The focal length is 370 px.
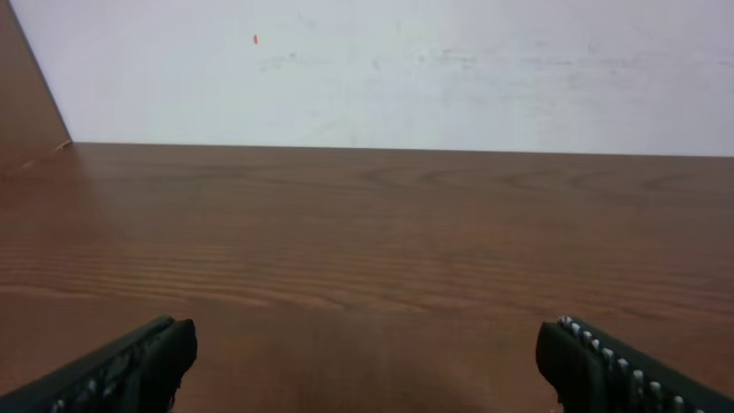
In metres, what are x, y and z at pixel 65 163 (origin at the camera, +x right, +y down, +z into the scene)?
(-0.479, -0.069, 0.579)

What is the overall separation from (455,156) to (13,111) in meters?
0.680

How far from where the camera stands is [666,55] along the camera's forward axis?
0.521 meters

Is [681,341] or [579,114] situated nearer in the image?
[681,341]

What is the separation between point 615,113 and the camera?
0.564 metres

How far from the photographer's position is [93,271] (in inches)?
14.29

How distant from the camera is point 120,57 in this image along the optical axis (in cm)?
57.5

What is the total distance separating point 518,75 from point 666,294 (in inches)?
13.65

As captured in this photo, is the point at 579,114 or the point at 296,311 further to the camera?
the point at 579,114

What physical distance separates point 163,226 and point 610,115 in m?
0.644

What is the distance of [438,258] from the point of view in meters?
0.377

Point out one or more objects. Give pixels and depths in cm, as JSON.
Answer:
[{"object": "white wall", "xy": [379, 69], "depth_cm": 55.0}]

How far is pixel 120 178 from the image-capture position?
0.536m

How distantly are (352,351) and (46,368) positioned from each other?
8.86 inches

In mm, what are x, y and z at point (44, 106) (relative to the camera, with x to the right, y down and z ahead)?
(-534, -166, 603)

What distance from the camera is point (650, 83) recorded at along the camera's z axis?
54.0cm

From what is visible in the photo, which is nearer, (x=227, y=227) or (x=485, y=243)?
(x=485, y=243)

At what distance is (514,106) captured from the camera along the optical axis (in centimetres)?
56.6
